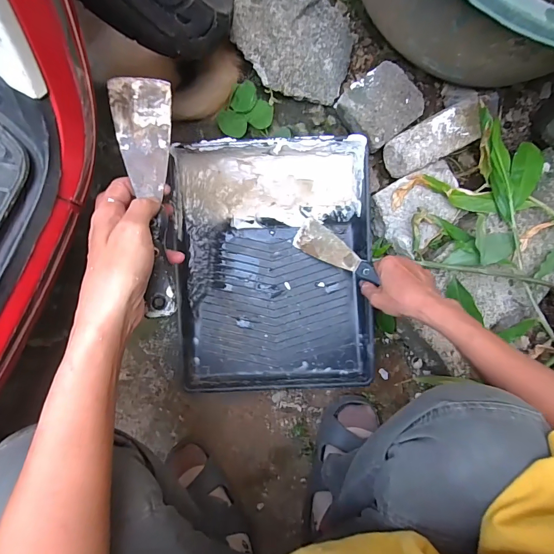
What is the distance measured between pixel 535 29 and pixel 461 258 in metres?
0.28

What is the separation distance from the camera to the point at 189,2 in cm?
34.5

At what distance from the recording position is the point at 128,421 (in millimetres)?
563

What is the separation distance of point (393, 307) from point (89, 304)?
1.052 ft

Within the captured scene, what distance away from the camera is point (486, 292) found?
542 millimetres

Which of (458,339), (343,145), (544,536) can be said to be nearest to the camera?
(544,536)

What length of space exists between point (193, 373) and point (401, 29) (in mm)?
598

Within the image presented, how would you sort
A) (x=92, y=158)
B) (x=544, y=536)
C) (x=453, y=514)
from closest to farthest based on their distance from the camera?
(x=544, y=536)
(x=453, y=514)
(x=92, y=158)

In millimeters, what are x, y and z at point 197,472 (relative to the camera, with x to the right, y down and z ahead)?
(-122, 298, 537)

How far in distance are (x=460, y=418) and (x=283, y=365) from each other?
1.006 ft

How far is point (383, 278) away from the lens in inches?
17.19

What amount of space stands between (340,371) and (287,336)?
0.315ft

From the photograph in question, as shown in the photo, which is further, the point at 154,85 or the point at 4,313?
the point at 154,85

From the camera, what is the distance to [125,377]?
0.56 m

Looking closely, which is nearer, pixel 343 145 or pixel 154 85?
pixel 154 85

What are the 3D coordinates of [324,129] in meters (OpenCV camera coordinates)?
(0.083, -0.258, 0.615)

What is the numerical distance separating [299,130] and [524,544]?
0.57 meters

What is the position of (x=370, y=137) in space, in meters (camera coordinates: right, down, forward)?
(0.152, -0.226, 0.573)

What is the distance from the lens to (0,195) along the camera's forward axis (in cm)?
25.1

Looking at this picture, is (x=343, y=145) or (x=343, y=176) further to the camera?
(x=343, y=176)

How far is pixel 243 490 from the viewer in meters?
0.59

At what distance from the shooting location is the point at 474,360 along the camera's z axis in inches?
14.09

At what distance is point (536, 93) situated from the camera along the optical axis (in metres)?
0.64
